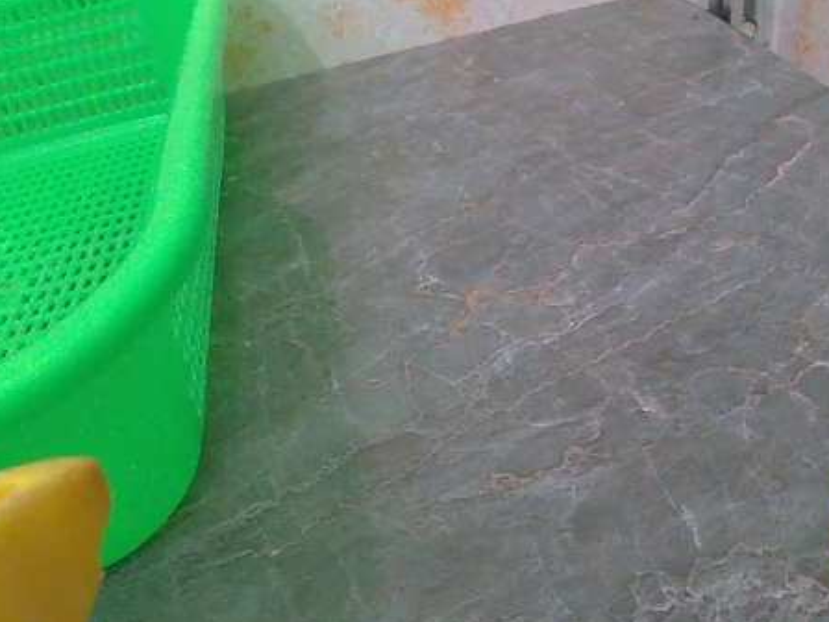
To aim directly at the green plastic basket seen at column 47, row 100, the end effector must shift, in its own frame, down.
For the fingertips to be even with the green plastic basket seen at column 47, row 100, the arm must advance 34.8 cm.
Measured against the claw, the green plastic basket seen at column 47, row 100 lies left.
